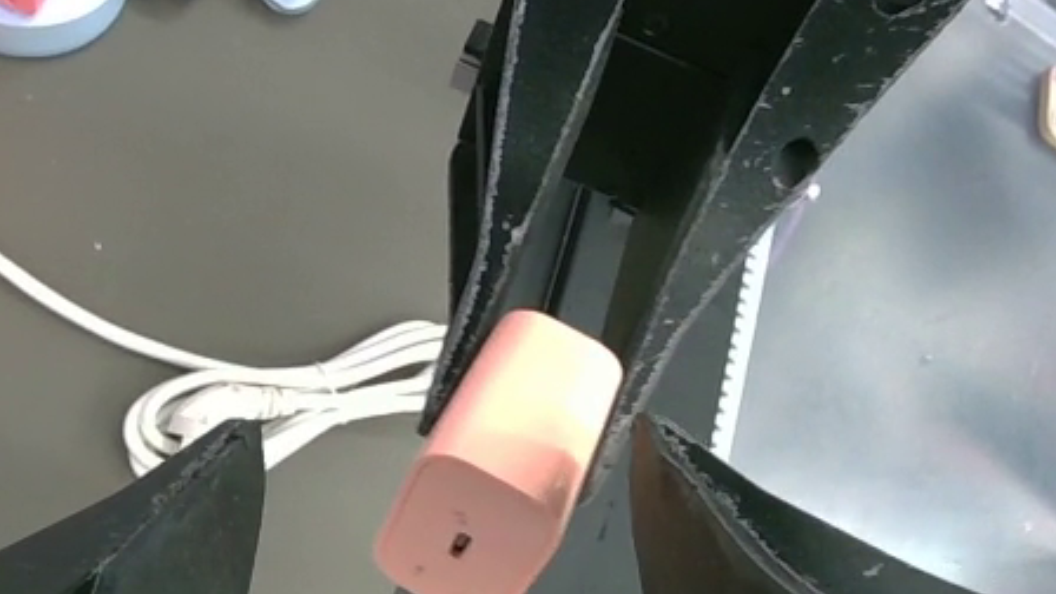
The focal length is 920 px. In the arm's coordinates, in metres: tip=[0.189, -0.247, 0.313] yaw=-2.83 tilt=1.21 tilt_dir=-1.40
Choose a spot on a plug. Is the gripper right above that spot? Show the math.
Plug: pixel (474, 531)
Where the gripper would land: (441, 440)
Error right in the picture ≈ 0.008 m
Error up in the picture ≈ -0.013 m
Picture right, in the arm's axes = (cos(yaw), sin(yaw)) = (cos(-2.83), sin(-2.83)) = (-0.952, -0.307)
Picture up, in the arm's axes = (-sin(yaw), cos(yaw)) = (0.307, -0.952)
Move = error right · picture right + error up · picture up = 0.008 · (-0.952, -0.307) + (-0.013) · (0.307, -0.952) = (-0.012, 0.010) m
Goal = tip + move = (0.189, -0.247) + (-0.012, 0.010) = (0.177, -0.237) m
Length of the move = √((-0.012)² + 0.010²) = 0.016 m
Lined up (within 0.02 m)? 0.016 < 0.02, so yes
